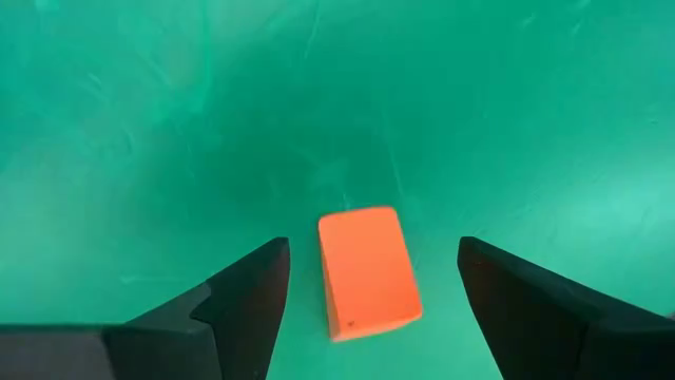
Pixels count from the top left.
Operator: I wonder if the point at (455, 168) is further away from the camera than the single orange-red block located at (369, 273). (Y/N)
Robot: Y
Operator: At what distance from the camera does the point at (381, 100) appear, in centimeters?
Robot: It's 12.7 centimeters away.
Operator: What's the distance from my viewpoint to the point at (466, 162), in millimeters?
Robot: Depth: 145 millimeters.
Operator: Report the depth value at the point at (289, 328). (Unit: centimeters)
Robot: It's about 15.6 centimeters away.
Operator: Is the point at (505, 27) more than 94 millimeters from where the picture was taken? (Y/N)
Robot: Y
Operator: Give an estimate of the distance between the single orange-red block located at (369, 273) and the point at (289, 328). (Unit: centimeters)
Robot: Estimated: 8.5 centimeters.
